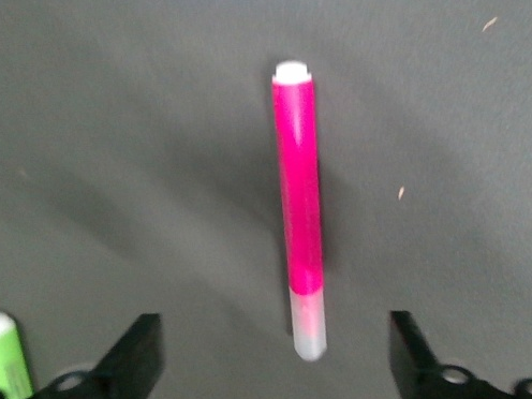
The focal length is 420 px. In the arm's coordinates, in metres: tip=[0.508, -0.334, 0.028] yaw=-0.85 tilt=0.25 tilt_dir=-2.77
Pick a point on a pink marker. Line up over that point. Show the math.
Pink marker: pixel (292, 83)
Spot straight below the gripper: (287, 294)
Offset right in the image ≈ 0.006 m
Offset up in the image ≈ 0.097 m
Image right, in the arm's axes = (cos(yaw), sin(yaw)) = (cos(-0.85), sin(-0.85)) = (0.660, -0.751)
Image up, in the arm's axes = (-sin(yaw), cos(yaw)) = (0.751, 0.660)
Move = offset right × image right + offset up × image up = 0.006 × (0.660, -0.751) + 0.097 × (0.751, 0.660) = (0.077, 0.060) m
New position = tip + move = (0.508, -0.334) + (0.077, 0.060) = (0.585, -0.274) m
Distance to move = √(0.077² + 0.060²) = 0.098 m
Already lined up (within 0.02 m)? 0.098 ≥ 0.02, so no
